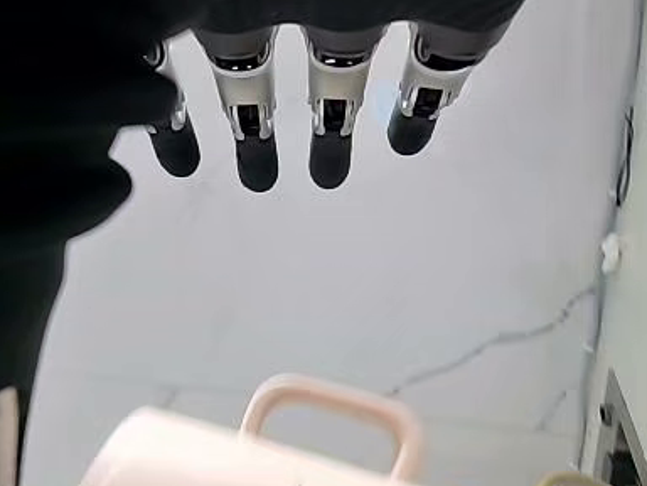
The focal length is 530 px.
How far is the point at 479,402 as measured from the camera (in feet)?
2.73

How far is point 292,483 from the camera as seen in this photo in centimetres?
13.5

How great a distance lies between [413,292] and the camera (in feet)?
2.61

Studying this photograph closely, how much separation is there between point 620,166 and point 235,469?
660 millimetres

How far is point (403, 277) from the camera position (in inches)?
31.13

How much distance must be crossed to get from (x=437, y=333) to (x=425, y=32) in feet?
2.42

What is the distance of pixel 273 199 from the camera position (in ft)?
2.62

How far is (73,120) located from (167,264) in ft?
2.86

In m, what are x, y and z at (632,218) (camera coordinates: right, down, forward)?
(0.338, -0.026, 0.614)

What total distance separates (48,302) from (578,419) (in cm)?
86.7

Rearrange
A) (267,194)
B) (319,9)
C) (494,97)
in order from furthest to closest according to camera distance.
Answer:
(267,194), (494,97), (319,9)

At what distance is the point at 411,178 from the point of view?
0.73 metres

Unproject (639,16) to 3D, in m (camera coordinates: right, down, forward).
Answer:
(0.338, -0.243, 0.606)

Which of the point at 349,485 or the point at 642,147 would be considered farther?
the point at 642,147

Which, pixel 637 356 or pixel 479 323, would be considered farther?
pixel 479 323

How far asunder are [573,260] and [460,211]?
15.4 cm

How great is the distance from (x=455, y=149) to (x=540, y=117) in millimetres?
102

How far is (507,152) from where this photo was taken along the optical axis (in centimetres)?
69.1

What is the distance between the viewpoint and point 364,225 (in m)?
0.78

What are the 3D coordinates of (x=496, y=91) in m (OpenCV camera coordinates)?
(0.208, -0.182, 0.670)

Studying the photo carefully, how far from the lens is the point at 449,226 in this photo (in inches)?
29.32

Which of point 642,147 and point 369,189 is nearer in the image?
point 642,147

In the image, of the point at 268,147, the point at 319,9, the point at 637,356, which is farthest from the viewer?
the point at 637,356
